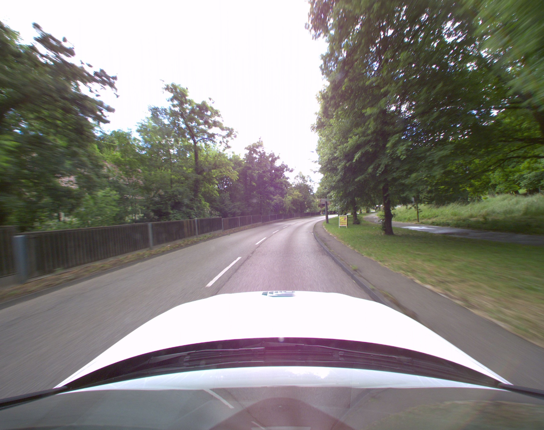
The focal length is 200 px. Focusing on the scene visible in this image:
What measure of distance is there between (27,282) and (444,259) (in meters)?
9.73

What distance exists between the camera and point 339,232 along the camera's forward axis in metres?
13.2

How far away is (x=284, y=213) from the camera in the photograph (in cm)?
4732

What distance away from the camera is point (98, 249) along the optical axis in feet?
19.8

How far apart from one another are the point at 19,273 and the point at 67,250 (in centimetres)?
99

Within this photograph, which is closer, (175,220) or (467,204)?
(175,220)

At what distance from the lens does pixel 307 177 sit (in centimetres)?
5606

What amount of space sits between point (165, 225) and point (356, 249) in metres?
8.29

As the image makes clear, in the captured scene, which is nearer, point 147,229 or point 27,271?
point 27,271

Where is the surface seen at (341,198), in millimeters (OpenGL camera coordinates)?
(3654, 815, -11259)

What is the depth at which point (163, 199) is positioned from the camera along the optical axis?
38.8 feet

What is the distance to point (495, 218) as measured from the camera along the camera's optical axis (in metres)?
14.5

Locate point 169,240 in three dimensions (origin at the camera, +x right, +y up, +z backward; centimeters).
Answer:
(-498, -123, -954)

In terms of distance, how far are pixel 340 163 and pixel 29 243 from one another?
1050cm

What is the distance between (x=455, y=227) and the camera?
14.3 metres

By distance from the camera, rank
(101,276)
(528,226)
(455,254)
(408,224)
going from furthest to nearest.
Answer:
(408,224) > (528,226) > (455,254) > (101,276)

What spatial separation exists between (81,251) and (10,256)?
142 cm

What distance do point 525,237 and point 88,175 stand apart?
17.7 metres

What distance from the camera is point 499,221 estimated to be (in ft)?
44.8

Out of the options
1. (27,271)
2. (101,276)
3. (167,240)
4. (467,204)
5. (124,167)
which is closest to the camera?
(27,271)

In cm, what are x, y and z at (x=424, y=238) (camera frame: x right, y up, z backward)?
(705, -115, -966)

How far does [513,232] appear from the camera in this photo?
10.5m

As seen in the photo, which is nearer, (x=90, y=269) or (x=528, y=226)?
(x=90, y=269)
